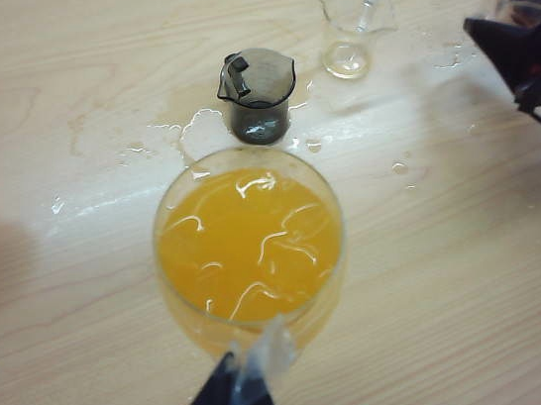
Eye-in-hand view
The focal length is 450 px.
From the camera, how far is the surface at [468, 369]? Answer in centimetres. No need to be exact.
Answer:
32cm
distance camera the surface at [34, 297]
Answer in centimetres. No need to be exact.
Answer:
34cm
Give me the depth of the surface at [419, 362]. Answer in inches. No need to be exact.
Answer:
13in
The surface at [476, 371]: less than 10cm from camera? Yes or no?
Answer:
No
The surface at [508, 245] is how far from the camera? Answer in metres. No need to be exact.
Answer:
0.36m
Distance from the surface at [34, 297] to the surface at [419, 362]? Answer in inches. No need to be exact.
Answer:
11in
